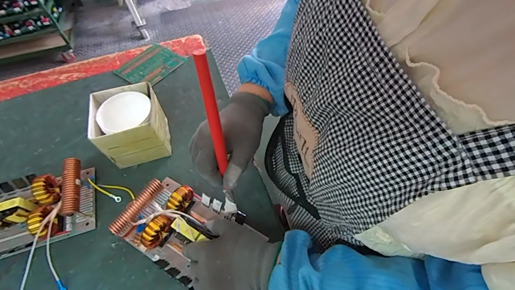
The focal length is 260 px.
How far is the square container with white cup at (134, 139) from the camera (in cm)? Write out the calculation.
Edge pixels: (128, 84), (128, 167)
Physical size across the line of sight ≈ 16.2 cm
Apparent size = 167 - 84 = 83 px
Depth = focal length × physical size / apparent size = 260 × 16.2 / 83 = 50.7 cm
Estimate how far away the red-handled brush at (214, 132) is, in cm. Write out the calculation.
Edge pixels: (197, 49), (226, 215)
Physical size across the line of sight ≈ 21.7 cm
Apparent size = √((226 - 197)² + (215 - 49)²) = 169 px
Depth = focal length × physical size / apparent size = 260 × 21.7 / 169 = 33.4 cm
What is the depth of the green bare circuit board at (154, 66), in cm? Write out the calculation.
Edge pixels: (113, 71), (186, 58)
Physical size across the line of sight ≈ 19.8 cm
Apparent size = √((186 - 113)² + (71 - 58)²) = 74 px
Depth = focal length × physical size / apparent size = 260 × 19.8 / 74 = 69.6 cm
